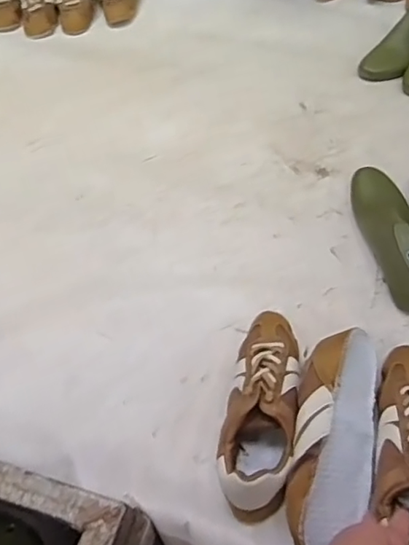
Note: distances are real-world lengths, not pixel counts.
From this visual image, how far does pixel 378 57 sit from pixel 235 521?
2.664ft

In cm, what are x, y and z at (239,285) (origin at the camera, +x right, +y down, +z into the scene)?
(5.2, 1.6, 78.3)

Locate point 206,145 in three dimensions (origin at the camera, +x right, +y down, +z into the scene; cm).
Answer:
(0.5, -21.7, 91.4)

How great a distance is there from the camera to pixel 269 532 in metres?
0.608

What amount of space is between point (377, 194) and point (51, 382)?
0.512m

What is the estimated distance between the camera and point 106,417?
716mm

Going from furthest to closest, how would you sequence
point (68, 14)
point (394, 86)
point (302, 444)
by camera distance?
point (68, 14) > point (394, 86) > point (302, 444)

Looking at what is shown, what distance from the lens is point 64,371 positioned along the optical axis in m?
0.759

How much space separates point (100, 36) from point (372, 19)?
0.596 m

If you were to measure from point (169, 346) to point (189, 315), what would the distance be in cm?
5.0

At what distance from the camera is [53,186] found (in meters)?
0.927

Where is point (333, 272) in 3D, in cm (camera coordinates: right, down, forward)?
(18.6, -0.1, 76.7)

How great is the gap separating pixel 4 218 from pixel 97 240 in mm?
173

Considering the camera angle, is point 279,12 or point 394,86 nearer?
point 394,86

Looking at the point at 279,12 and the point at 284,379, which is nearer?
the point at 284,379

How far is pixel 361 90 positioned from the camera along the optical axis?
942mm

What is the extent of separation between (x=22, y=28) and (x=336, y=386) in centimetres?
110.6

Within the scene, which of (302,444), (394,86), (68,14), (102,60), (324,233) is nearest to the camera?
(302,444)

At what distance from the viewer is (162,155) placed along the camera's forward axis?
917 millimetres

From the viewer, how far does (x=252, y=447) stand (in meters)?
0.648

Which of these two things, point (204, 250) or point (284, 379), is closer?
point (284, 379)

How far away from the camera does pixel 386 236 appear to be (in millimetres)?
715

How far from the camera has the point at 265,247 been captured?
805 millimetres
